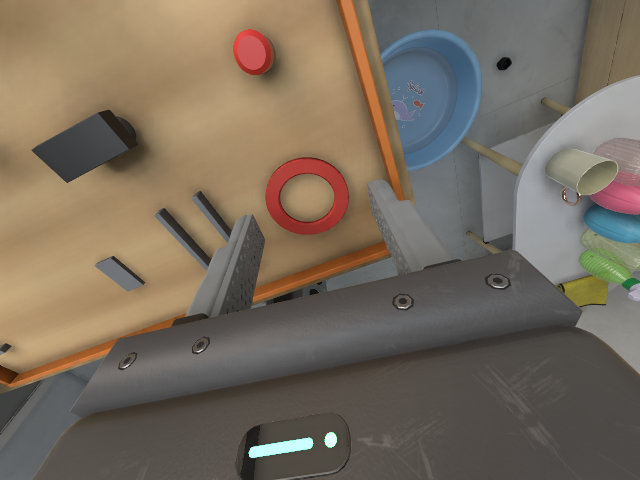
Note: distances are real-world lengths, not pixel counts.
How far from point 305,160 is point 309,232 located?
50 millimetres

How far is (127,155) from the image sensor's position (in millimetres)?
145

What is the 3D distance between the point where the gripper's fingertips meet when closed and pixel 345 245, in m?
0.049

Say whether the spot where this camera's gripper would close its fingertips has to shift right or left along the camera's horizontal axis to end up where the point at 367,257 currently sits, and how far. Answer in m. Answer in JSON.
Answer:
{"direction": "right", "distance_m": 0.038}

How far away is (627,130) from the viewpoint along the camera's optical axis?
59.2cm

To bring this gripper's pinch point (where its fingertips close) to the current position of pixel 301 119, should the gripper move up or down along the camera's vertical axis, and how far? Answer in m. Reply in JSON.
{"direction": "up", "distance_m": 0.049}

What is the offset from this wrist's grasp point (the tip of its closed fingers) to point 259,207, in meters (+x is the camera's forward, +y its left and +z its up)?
(0.017, 0.036, 0.005)

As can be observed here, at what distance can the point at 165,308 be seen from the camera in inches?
8.63

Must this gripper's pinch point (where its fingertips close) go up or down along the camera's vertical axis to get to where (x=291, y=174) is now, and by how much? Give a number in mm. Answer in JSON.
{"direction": "up", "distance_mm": 23}

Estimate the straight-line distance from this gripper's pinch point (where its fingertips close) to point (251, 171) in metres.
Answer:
0.045

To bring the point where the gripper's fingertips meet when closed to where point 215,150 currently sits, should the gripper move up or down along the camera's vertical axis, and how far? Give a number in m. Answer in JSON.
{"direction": "up", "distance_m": 0.035}

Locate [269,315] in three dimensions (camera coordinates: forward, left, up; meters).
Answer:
(0.066, 0.013, -0.019)

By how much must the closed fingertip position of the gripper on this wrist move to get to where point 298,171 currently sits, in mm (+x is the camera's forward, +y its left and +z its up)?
(0, 9, 24)

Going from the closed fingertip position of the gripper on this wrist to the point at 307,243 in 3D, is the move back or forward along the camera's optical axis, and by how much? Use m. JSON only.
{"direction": "forward", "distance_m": 0.036}

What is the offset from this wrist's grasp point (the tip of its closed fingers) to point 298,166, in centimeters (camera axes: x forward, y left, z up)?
(-0.2, 0.8, 2.7)

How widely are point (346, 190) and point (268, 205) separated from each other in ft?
0.165

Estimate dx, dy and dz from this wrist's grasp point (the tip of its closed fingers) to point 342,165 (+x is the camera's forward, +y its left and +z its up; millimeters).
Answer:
(4, -18, 29)

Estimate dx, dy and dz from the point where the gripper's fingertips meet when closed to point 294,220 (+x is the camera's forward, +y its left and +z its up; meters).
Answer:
(0.021, 0.013, -0.003)

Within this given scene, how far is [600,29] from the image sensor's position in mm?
773

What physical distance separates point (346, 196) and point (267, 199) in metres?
0.050
